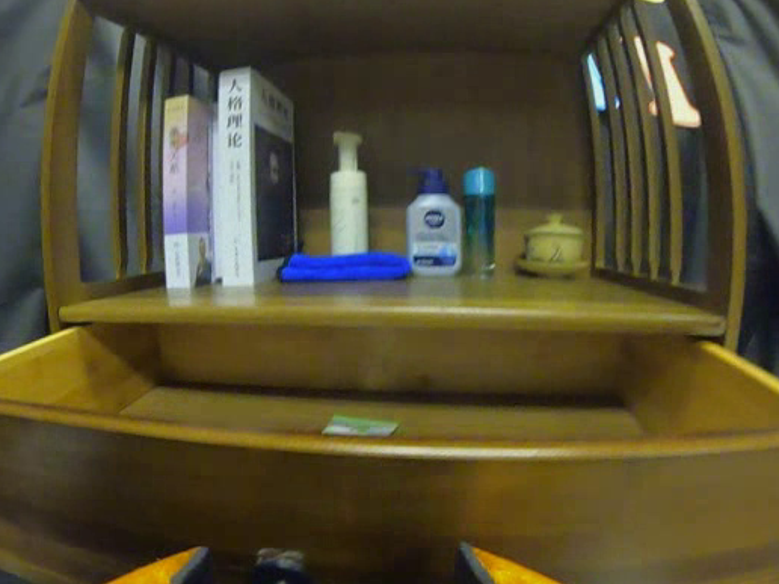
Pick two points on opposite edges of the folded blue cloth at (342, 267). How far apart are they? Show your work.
Real size ~ 13.8 cm
Edges: (281, 269), (412, 266)
Apparent size = sqrt((412 - 281)**2 + (269 - 266)**2) = 131 px
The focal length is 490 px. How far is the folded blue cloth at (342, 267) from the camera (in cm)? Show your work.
Depth = focal length * real size / apparent size = 490 * 13.8 / 131 = 51.6 cm
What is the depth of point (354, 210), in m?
0.548
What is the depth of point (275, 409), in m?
0.448
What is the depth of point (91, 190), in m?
0.862
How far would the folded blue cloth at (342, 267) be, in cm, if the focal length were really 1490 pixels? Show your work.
Depth = focal length * real size / apparent size = 1490 * 13.8 / 131 = 157.0 cm
